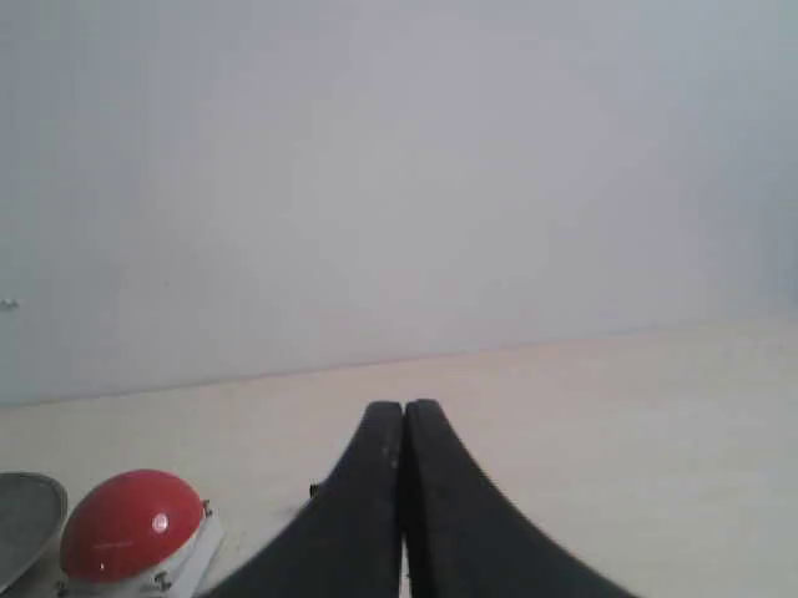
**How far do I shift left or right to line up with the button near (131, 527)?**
Left 6.6 inches

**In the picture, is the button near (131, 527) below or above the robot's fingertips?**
Below

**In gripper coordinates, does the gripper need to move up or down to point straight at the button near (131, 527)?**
Down

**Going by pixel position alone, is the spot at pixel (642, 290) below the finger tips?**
No

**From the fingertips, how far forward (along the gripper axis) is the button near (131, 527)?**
About 8.5 inches

